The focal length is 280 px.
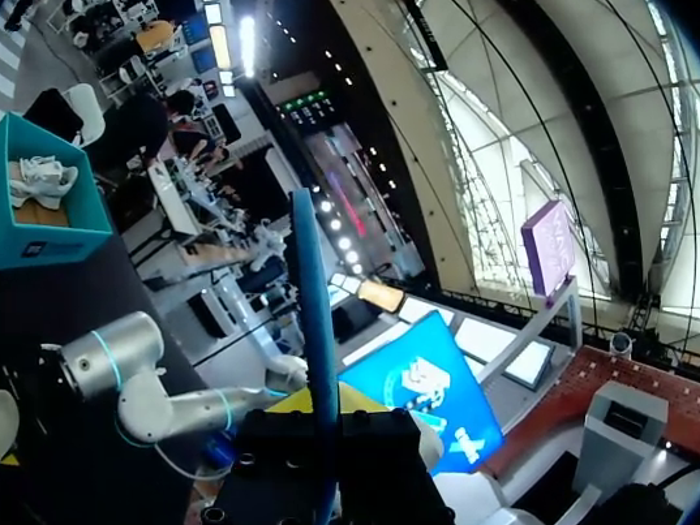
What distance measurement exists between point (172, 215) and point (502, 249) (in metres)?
5.362

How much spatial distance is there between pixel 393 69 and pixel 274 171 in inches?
135.18

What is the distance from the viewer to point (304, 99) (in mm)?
5657

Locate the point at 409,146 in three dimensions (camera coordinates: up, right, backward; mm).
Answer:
(2450, 1285, -5375)

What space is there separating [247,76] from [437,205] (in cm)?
542.8

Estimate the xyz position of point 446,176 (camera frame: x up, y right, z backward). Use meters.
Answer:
(1.917, 2.151, -5.665)

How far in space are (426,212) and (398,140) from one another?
1.693 meters

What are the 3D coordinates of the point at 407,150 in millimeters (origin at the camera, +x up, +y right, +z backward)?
(2365, 1228, -5403)

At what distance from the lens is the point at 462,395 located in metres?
1.322

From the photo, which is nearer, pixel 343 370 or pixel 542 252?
pixel 343 370

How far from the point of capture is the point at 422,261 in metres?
6.446

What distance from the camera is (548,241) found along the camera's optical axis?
68.29 inches

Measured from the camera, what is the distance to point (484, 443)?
1254mm

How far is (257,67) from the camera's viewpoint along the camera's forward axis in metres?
5.170

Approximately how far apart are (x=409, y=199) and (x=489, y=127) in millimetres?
2486

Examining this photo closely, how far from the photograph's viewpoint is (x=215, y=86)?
469.9cm

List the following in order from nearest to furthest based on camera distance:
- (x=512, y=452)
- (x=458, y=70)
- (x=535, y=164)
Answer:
(x=512, y=452) < (x=535, y=164) < (x=458, y=70)

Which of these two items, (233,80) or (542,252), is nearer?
(542,252)

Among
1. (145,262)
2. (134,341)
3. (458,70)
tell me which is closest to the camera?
(134,341)

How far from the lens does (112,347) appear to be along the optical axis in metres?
0.279

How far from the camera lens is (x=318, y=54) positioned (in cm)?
524.7

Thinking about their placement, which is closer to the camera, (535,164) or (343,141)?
(535,164)

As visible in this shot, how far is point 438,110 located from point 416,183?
189.0cm
